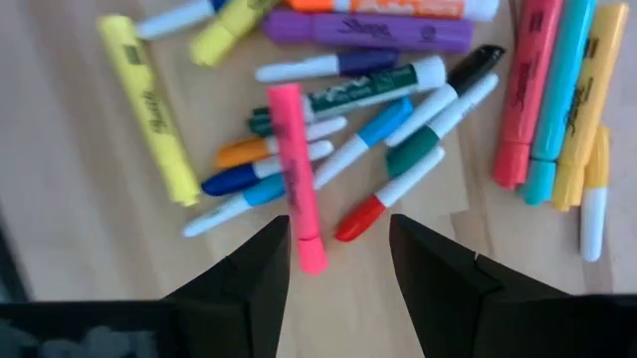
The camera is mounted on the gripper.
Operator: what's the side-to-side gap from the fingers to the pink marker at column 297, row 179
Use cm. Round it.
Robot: Left by 2 centimeters.
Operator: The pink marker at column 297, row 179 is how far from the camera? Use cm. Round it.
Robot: 19 centimeters.
